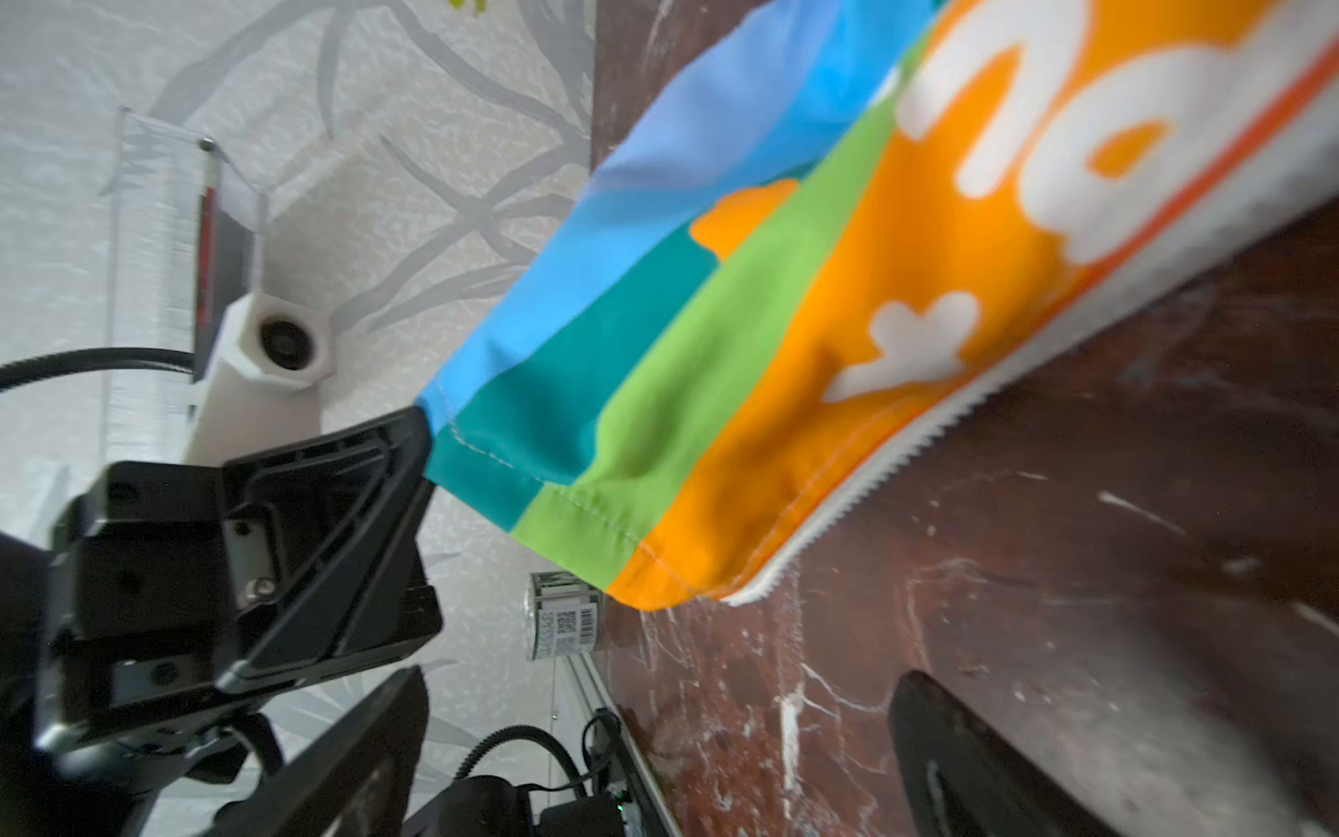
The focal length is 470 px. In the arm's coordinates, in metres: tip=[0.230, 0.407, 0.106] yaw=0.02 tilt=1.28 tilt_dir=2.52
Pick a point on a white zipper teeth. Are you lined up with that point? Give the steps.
White zipper teeth: pixel (1197, 245)
Where the gripper would land if lowered vertically: (972, 639)
Gap right in the image ≈ 0.056 m
Gap up in the image ≈ 0.077 m
Image right, in the arm's axes = (cos(yaw), sin(yaw)) = (cos(0.02), sin(0.02)) = (1.000, 0.020)
Image up, in the arm's axes = (-sin(yaw), cos(yaw)) = (-0.020, 1.000)
Move = gap right · image right + gap up · image up = 0.056 · (1.000, 0.020) + 0.077 · (-0.020, 1.000) = (0.054, 0.078) m
Goal = tip + move = (0.230, 0.407) + (0.054, 0.078) = (0.284, 0.485) m
Distance to move = √(0.054² + 0.078²) = 0.095 m
Lined up (within 0.02 m)? 0.095 ≥ 0.02, so no
